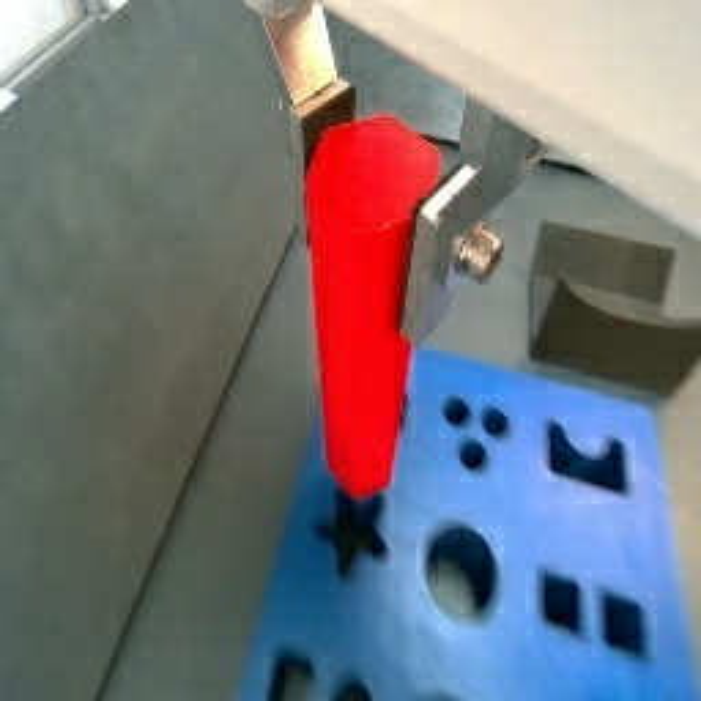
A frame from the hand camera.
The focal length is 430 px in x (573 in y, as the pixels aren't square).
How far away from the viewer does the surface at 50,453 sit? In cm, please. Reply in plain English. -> From where the picture was taken, the surface at 50,453 is about 25.8 centimetres away.
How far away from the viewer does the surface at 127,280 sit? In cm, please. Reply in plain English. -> From where the picture was taken, the surface at 127,280 is about 31.3 centimetres away.
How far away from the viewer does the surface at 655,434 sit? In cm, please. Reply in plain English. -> From where the picture was taken, the surface at 655,434 is about 28.6 centimetres away.
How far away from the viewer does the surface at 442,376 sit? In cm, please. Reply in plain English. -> From where the picture was taken, the surface at 442,376 is about 31.1 centimetres away.
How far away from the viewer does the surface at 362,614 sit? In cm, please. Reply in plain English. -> From where the picture was taken, the surface at 362,614 is about 23.7 centimetres away.
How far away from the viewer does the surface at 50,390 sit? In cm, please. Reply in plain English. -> From where the picture was taken, the surface at 50,390 is about 26.3 centimetres away.
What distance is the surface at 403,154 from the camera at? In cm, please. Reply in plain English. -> The photo places the surface at 403,154 at a depth of 12.9 centimetres.
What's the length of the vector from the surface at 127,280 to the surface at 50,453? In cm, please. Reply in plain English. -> The distance of the surface at 127,280 from the surface at 50,453 is about 10.4 centimetres.
